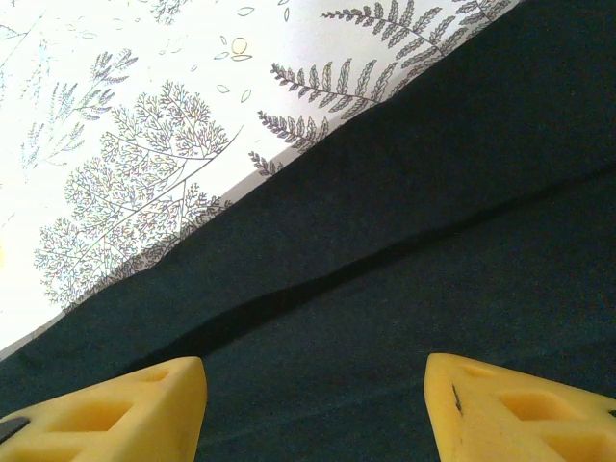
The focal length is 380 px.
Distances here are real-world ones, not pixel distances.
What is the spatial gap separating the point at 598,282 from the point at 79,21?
0.26 metres

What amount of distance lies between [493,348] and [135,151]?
0.18 meters

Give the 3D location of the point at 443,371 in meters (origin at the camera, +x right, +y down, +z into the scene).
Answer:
(0.029, 0.031, 0.082)

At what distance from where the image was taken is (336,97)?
0.15 metres

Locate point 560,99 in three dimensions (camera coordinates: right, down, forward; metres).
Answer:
(0.082, -0.043, 0.121)

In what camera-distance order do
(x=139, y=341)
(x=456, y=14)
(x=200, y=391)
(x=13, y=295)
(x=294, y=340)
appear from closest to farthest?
(x=200, y=391) → (x=456, y=14) → (x=294, y=340) → (x=139, y=341) → (x=13, y=295)

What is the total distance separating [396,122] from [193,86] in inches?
3.76

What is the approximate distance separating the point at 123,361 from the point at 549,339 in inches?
7.75

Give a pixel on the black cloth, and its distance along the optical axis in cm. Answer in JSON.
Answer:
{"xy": [433, 221], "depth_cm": 13.9}

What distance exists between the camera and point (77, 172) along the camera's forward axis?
202 millimetres

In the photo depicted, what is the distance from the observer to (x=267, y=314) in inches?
6.52

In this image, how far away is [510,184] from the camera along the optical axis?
0.13 metres

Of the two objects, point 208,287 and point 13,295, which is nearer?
point 208,287

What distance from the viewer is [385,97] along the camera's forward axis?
144 millimetres

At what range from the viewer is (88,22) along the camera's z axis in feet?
0.62

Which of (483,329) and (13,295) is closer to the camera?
(483,329)

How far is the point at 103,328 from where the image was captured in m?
0.19

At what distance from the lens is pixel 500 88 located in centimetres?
12.6
